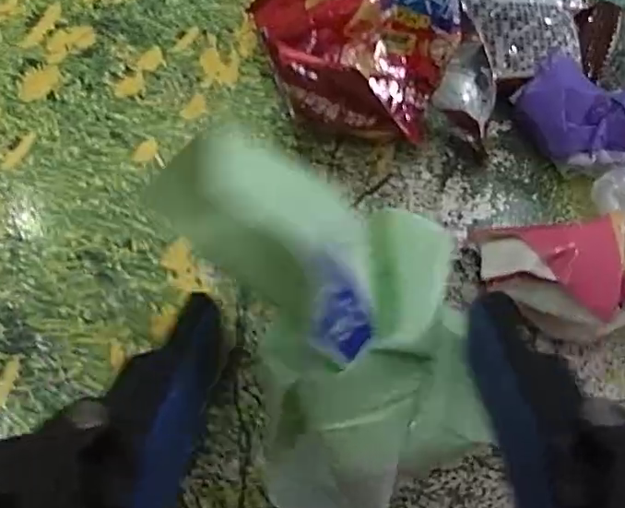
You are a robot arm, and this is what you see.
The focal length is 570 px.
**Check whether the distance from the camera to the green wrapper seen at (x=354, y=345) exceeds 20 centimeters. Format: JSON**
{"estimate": false}

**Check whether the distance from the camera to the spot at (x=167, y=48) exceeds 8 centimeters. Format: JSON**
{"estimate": true}

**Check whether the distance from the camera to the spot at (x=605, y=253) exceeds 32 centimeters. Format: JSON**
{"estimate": false}

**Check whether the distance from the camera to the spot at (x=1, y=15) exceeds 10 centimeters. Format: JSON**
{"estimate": true}

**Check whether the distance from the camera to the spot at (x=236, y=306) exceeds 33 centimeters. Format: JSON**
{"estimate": false}

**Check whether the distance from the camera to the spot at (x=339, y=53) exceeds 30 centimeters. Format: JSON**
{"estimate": false}

